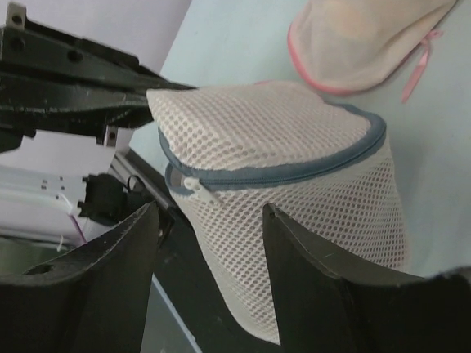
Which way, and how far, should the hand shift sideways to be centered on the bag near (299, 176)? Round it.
About 5 centimeters right.
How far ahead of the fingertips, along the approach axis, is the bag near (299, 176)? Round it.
2 centimeters.
